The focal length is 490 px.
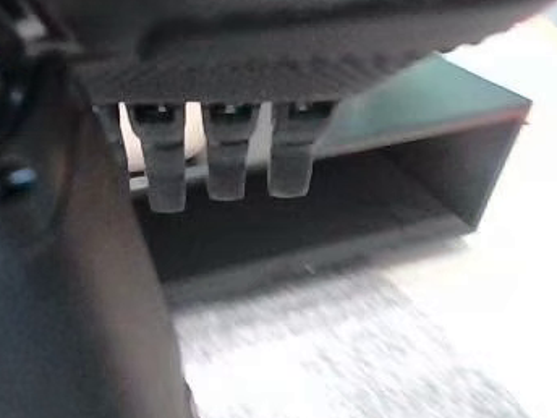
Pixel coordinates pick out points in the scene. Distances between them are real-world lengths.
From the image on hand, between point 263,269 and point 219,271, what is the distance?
0.182 ft

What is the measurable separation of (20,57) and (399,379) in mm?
534

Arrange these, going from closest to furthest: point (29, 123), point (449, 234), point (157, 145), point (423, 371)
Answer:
point (29, 123)
point (157, 145)
point (423, 371)
point (449, 234)

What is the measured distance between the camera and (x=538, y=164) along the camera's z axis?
903 mm

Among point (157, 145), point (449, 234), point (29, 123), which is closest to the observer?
point (29, 123)

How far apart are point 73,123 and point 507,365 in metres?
0.585

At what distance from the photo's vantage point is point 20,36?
0.174 ft

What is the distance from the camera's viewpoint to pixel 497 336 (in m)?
0.588

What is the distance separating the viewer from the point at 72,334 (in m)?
0.060

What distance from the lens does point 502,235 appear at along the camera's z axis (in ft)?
2.427

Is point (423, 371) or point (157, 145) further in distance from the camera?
point (423, 371)

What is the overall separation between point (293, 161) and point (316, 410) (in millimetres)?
411

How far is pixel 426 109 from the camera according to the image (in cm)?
57.9

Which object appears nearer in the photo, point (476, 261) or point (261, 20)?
point (261, 20)

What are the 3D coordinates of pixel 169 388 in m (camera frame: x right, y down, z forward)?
(-0.019, 0.031, 0.081)

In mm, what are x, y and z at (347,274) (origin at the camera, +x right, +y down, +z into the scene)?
(85, 85, 654)

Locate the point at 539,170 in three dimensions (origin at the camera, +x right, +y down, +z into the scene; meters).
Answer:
(0.406, -0.058, 0.884)

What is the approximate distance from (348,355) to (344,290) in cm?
9.9

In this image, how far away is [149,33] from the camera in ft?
0.180

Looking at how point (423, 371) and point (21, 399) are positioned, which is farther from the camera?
point (423, 371)

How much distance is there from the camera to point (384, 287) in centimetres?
63.9

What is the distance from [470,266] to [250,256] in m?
0.286

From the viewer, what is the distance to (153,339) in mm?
76
